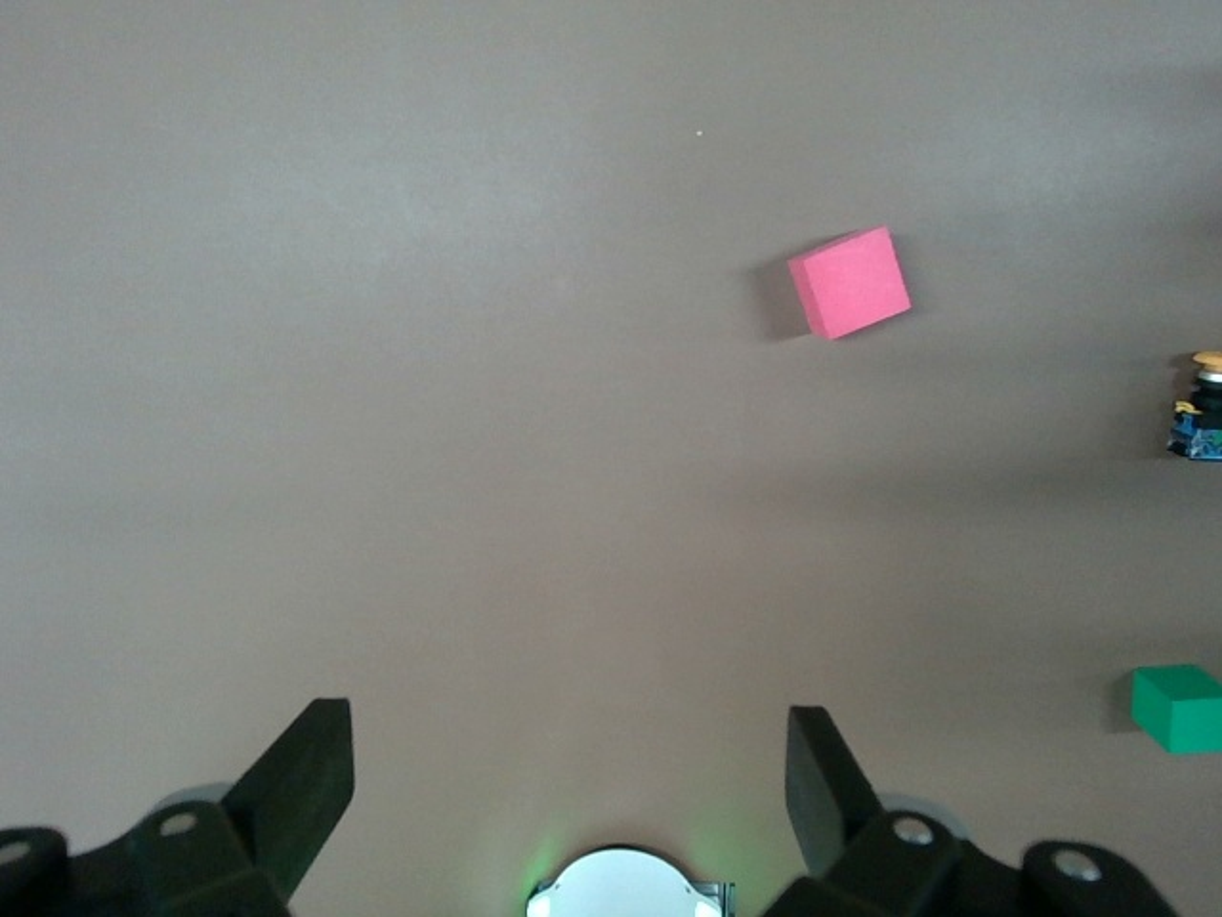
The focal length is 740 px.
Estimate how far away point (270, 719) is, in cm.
69.6
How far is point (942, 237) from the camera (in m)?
0.550
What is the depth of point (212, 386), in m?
0.614
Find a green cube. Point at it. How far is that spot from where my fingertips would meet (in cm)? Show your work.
Where the fingertips would meet: at (570, 746), depth ≈ 16.4 cm
Green cube: at (1177, 698), depth ≈ 58.9 cm
Forward = object depth - fingertip depth = 58.9 - 16.4 = 42.5 cm
Right of the fingertips ≈ 46.0 cm
Down from the fingertips ≈ 12.4 cm
Distance = sqrt(forward^2 + right^2 + down^2) = sqrt(42.5^2 + 46.0^2 + 12.4^2) = 63.8 cm
